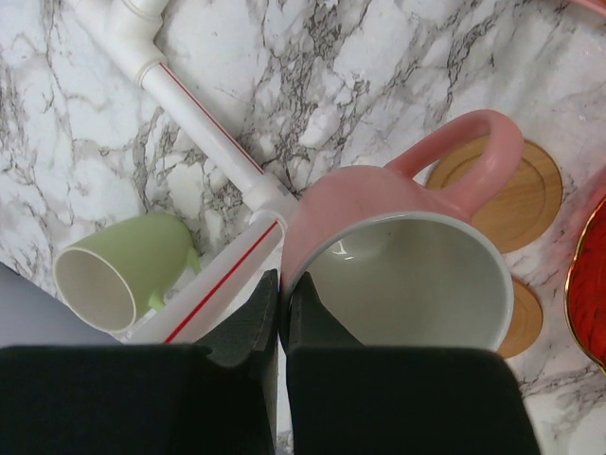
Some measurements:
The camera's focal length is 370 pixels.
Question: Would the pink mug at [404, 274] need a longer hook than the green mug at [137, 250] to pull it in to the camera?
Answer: no

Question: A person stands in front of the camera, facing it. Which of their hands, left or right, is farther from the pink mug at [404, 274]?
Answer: right

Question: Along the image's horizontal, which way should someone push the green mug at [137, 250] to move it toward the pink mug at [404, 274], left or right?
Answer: right

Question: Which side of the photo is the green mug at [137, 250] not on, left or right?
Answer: right

